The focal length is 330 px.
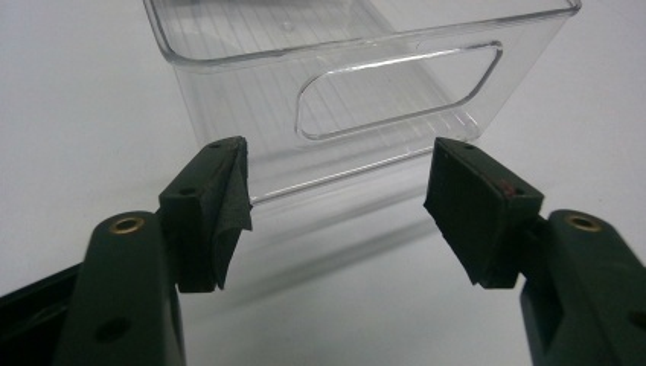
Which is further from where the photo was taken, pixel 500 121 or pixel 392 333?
pixel 500 121

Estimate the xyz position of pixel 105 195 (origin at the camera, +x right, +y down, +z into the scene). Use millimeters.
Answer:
(-98, 6, 148)

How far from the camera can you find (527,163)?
19.1cm

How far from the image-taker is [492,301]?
0.144 m

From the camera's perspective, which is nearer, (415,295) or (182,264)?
(182,264)

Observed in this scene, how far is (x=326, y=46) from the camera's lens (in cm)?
9.4

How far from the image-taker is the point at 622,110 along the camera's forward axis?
229mm

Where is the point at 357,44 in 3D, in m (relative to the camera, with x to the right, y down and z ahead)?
(0.010, -0.041, 0.098)

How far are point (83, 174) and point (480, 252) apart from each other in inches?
6.62

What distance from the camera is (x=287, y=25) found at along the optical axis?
0.769 ft

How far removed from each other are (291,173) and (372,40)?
0.082 meters

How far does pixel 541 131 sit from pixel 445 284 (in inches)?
5.10

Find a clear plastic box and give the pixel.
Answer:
(366, 115)

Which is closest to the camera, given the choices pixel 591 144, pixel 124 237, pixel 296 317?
pixel 124 237

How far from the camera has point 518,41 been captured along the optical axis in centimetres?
13.1

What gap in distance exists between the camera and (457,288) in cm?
14.5

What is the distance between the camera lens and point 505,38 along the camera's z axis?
0.126 metres

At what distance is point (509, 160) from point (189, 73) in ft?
0.583
